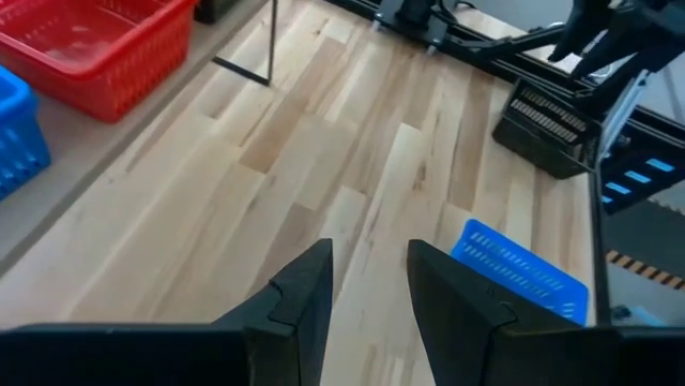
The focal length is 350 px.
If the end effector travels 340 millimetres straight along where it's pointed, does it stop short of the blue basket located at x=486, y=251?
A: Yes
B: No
B

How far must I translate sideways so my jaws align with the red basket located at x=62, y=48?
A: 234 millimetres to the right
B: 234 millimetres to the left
B

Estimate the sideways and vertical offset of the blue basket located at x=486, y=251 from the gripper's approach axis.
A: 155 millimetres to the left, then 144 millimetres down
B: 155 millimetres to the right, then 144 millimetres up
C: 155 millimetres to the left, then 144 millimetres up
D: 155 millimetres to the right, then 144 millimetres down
D

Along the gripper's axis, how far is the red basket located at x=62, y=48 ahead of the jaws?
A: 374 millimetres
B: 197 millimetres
B

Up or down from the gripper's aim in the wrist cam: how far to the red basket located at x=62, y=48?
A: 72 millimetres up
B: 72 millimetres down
A

